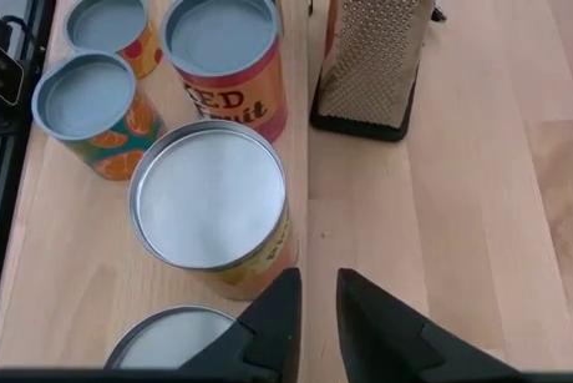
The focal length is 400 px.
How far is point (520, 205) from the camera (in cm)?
29.9
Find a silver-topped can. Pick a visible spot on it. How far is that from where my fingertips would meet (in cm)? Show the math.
Where the fingertips would meet: at (321, 291), depth ≈ 10.9 cm
Silver-topped can: at (211, 198), depth ≈ 17.1 cm
Ahead = object depth - fingertip depth = 17.1 - 10.9 = 6.2 cm
Right of the fingertips ≈ -4.1 cm
Down from the fingertips ≈ -2.9 cm
Total distance = √(ahead² + right² + down²) = √(6.2² + (-4.1)² + (-2.9)²) = 8.0 cm
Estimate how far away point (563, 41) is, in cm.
34.1
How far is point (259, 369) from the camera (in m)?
0.06
